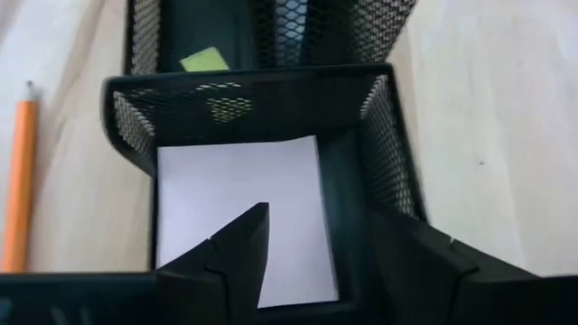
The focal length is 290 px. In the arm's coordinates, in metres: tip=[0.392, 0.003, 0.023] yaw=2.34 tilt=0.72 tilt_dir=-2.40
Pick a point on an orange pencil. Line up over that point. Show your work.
Orange pencil: at (16, 230)
Spot straight below the gripper: (312, 225)
Offset right in the picture ≈ -0.131 m
Offset up in the picture ≈ -0.004 m
Picture right, in the arm's axes = (cos(yaw), sin(yaw)) = (cos(2.34), sin(2.34)) = (-0.696, 0.718)
Picture up, in the arm's axes = (-sin(yaw), cos(yaw)) = (-0.718, -0.696)
Move = offset right · picture right + offset up · picture up = -0.131 · (-0.696, 0.718) + (-0.004) · (-0.718, -0.696) = (0.094, -0.091) m
Target = tip + move = (0.392, 0.003) + (0.094, -0.091) = (0.486, -0.088) m
Distance to move = √(0.094² + (-0.091)²) = 0.131 m
Lined up to begin with (within 0.02 m)? 0.131 ≥ 0.02, so no
